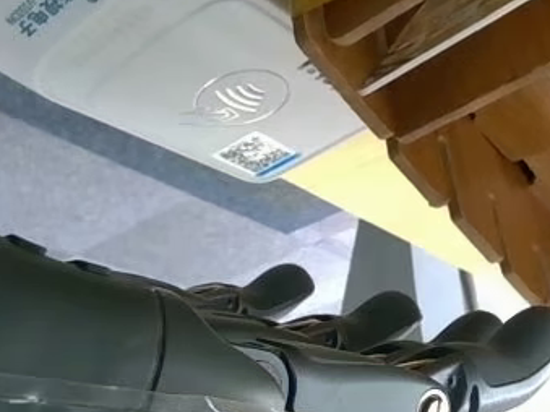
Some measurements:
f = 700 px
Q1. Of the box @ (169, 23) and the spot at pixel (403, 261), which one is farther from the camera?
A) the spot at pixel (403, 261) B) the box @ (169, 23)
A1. A)

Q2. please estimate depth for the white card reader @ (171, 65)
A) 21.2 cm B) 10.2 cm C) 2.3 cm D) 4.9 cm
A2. A)

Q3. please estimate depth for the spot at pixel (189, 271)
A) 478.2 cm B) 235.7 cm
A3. B)

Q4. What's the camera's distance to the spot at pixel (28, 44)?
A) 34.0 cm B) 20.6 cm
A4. B)

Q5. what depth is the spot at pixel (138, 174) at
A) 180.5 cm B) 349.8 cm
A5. A)

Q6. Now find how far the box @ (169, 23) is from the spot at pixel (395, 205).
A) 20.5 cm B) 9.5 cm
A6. A)

